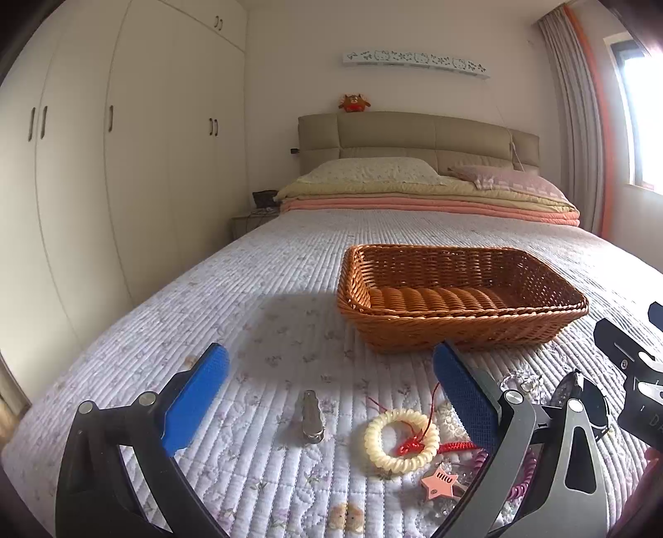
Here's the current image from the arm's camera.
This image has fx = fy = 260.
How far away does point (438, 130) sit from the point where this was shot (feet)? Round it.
Approximately 5 ft
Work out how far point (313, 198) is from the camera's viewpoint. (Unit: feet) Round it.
Approximately 4 ft
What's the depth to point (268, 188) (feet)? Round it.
Approximately 6 ft
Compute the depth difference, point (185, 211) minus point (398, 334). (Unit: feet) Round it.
Approximately 3 ft
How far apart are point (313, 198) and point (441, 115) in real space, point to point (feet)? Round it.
Approximately 4 ft
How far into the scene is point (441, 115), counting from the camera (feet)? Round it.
Approximately 5 ft
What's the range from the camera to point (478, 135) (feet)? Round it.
Approximately 5 ft
